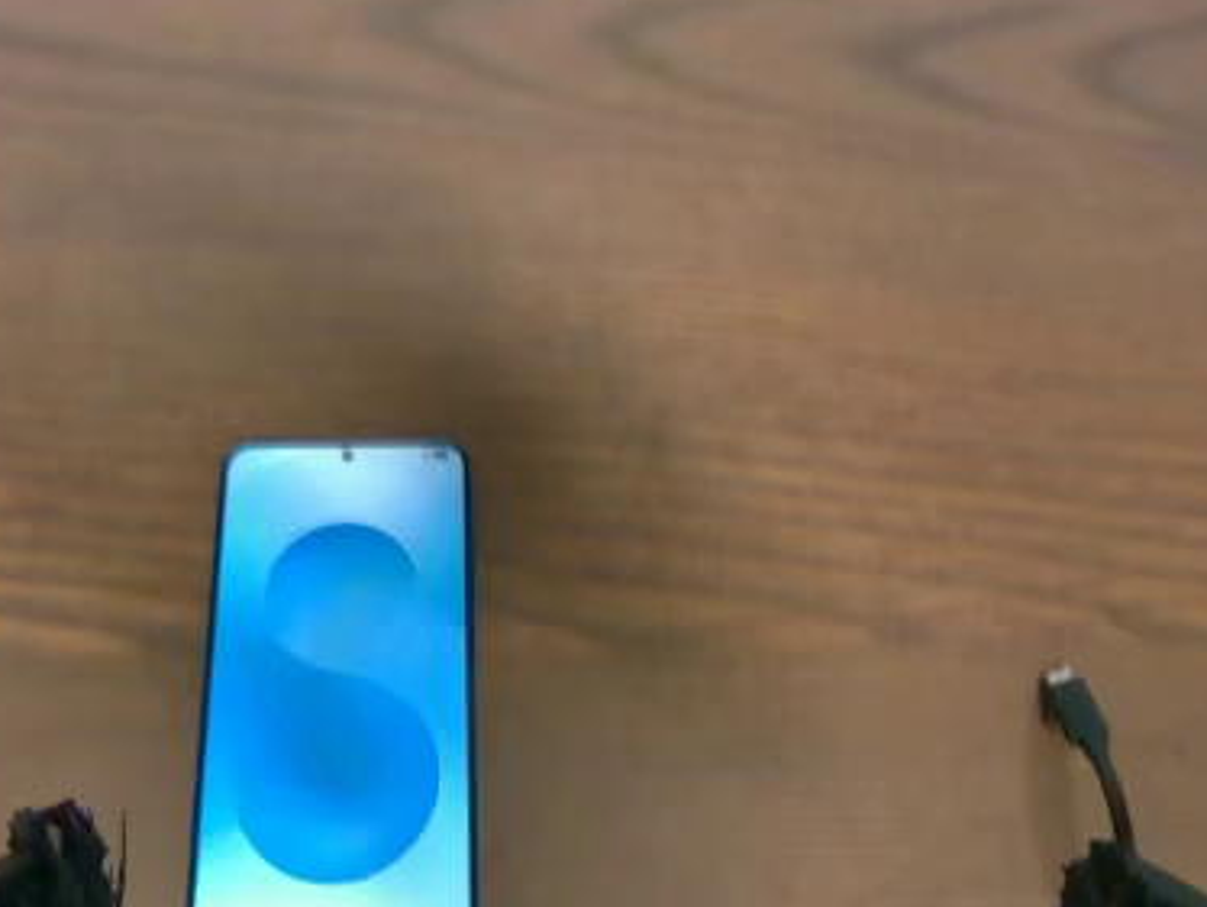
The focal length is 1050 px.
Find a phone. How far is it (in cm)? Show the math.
Location: (334, 782)
Edge pixels: (205, 721), (472, 717)
Apparent size = sqrt((472 - 205)^2 + (721 - 717)^2) = 267 px
Actual size ≈ 7.4 cm
Distance = focal length * actual size / apparent size = 1050 * 7.4 / 267 = 29.1 cm
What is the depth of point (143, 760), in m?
0.291
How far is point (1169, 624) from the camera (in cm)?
34.3
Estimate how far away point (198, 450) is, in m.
0.328
